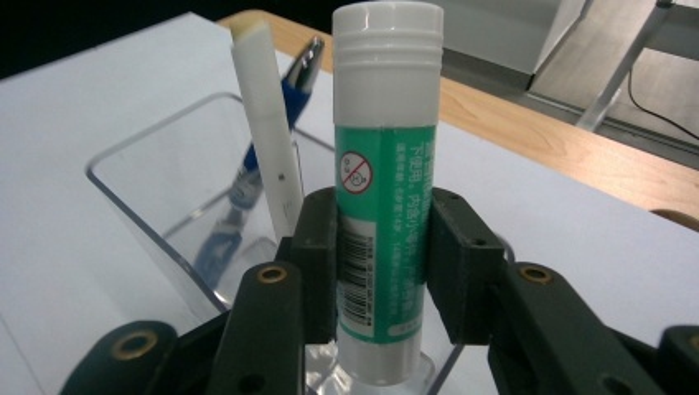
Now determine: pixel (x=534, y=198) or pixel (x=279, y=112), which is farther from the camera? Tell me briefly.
Pixel (x=534, y=198) is more distant.
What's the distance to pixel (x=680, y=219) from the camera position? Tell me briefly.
Around 25.4 cm.
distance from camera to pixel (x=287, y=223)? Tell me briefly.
Estimated at 11.9 cm.
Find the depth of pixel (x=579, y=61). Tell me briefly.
Maybe 161.1 cm.
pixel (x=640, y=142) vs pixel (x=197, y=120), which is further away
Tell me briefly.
Pixel (x=640, y=142) is more distant.
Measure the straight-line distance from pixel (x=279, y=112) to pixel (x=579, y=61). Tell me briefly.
Estimated: 192.9 cm.
